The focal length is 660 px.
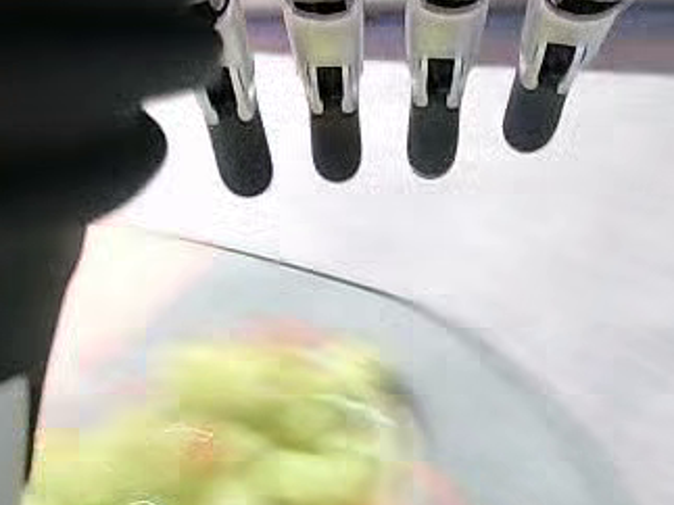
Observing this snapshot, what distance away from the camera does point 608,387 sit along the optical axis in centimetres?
72.6

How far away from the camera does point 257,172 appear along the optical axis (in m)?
0.206

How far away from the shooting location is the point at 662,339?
0.743 metres

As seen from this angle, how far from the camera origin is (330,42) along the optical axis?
0.455 feet

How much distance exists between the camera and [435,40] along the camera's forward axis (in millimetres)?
153

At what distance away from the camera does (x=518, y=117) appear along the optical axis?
19.4 cm

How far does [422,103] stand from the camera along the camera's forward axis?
18.3 cm

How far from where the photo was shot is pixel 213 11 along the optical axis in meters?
0.070

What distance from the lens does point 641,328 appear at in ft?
2.512

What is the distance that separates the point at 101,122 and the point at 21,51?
1.1 cm

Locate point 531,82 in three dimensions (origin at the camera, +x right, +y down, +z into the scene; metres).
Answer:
(0.051, -0.043, 0.173)

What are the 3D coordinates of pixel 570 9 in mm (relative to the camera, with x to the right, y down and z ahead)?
(44, -44, 125)

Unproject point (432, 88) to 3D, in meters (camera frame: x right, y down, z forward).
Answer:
(0.026, -0.042, 0.175)
